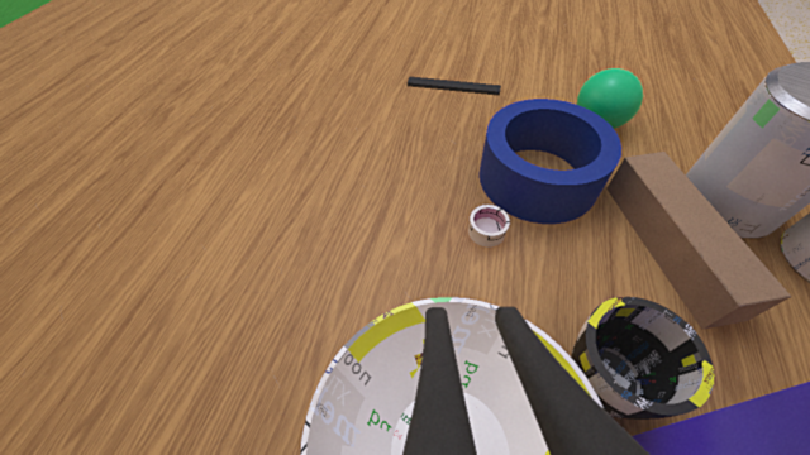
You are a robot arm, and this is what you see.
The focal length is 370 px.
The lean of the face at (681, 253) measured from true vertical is 0 deg.
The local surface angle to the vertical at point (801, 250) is 0 deg.
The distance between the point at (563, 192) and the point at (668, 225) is 3.0 inches.
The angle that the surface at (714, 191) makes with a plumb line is 0 deg.
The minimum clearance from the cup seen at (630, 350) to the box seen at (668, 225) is 2.1 inches.
